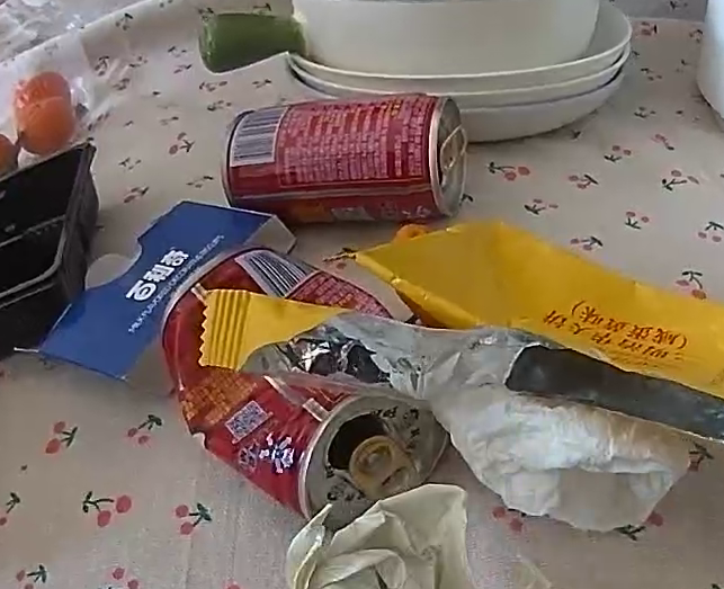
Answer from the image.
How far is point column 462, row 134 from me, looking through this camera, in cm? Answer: roughly 27cm
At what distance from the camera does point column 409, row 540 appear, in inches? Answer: roughly 4in
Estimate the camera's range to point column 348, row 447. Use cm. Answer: roughly 17cm
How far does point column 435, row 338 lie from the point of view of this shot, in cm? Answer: roughly 15cm
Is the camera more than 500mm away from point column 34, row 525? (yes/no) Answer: no
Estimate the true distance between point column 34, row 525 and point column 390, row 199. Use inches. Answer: roughly 7in
